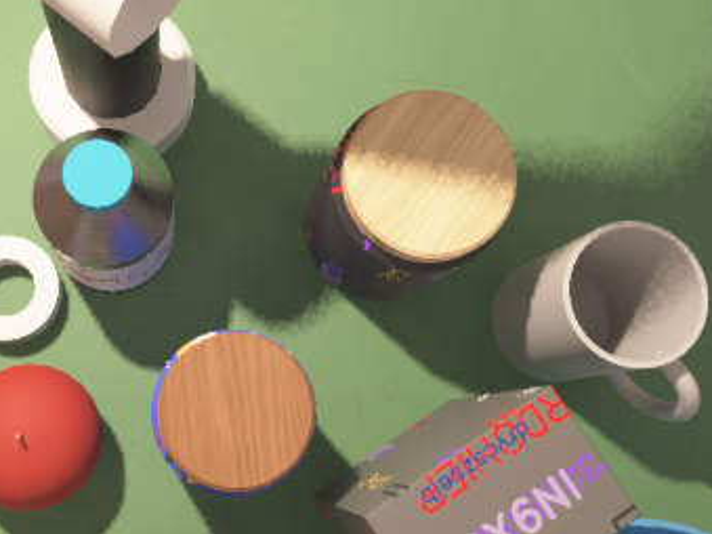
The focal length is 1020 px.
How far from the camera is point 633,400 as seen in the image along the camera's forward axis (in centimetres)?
57.1

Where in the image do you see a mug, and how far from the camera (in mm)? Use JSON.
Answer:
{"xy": [616, 305], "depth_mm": 596}

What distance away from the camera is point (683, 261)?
1.687 feet

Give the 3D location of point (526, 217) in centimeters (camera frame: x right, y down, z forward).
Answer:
(9.9, -2.9, 61.3)

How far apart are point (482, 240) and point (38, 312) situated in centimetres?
23.8

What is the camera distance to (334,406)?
57.4 cm

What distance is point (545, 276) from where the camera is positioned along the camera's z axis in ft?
1.718

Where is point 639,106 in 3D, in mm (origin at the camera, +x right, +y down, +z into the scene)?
(169, -97, 638)

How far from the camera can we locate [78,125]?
21.22 inches

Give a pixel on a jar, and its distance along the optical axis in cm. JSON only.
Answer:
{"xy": [234, 413], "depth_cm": 44.0}

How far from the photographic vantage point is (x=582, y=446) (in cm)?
43.3

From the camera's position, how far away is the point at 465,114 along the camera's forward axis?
480 millimetres

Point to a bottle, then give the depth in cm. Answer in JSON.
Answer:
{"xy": [106, 209], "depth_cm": 43.7}

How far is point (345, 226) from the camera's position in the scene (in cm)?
48.2
